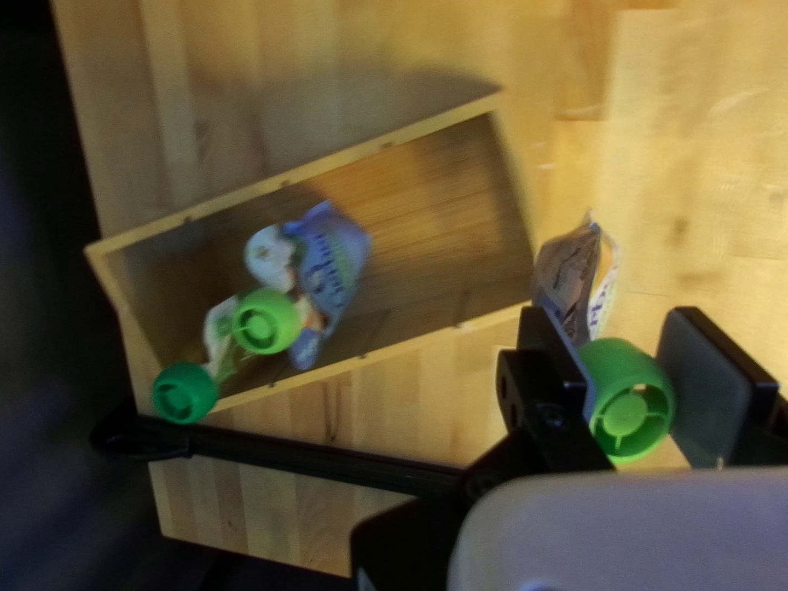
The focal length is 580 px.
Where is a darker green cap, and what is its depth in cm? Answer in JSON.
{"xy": [185, 393], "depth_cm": 30.2}
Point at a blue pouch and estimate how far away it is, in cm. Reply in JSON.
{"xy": [330, 262], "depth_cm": 35.8}
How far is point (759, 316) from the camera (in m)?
0.374
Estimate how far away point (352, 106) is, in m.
0.390
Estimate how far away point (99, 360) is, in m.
0.690
